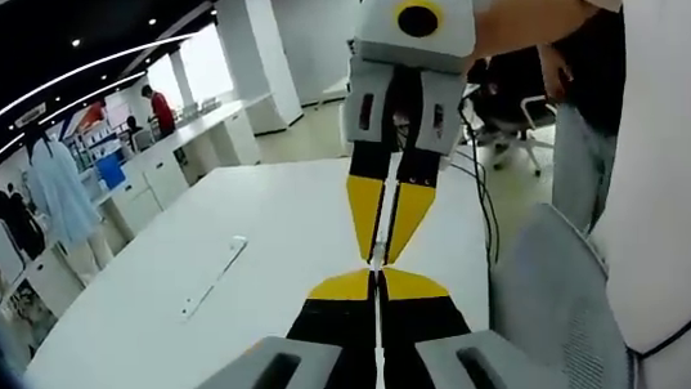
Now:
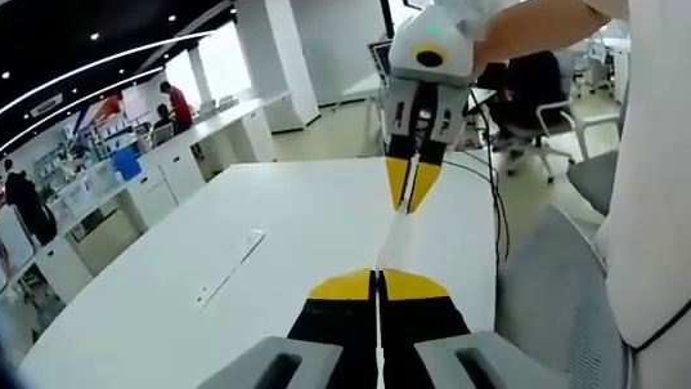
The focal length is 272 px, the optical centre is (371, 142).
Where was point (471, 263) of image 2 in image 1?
[461, 264]
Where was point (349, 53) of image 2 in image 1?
[329, 51]
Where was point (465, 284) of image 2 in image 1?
[459, 285]
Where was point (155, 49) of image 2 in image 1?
[136, 54]
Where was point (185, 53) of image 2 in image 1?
[167, 57]
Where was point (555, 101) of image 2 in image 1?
[539, 93]
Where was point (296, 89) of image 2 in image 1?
[278, 89]
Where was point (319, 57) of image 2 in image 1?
[301, 56]
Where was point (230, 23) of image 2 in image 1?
[211, 25]
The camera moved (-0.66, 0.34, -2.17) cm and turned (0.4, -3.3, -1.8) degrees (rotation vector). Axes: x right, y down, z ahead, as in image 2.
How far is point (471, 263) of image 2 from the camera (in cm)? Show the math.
Same point in image 1: (461, 264)
Lens distortion: too large to triangulate
Estimated depth: about 44.6 cm
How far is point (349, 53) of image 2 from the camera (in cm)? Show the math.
Same point in image 1: (329, 51)
Lens distortion: small
Corrected for the turn = (329, 51) rotated by (-0.4, 3.3, 1.8) degrees = (348, 53)
Disparity in x = 348 - 349 = -1 px, too small to triangulate
Estimated depth: about 461.8 cm
